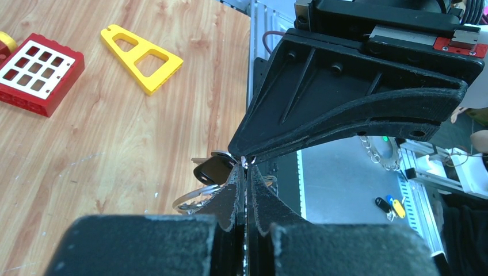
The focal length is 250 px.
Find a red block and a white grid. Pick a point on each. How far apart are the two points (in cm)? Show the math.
Red block: at (41, 69), depth ~ 31.9 cm
White grid: at (60, 69), depth ~ 33.0 cm
Difference in the image plane ~ 1.6 cm
Depth difference = 33.0 - 31.9 = 1.1 cm
Distance = sqrt(difference in the image plane**2 + depth difference**2) = sqrt(1.6**2 + 1.1**2) = 1.9 cm
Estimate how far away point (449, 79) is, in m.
0.113
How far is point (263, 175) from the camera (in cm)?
46.2
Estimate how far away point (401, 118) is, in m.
0.141
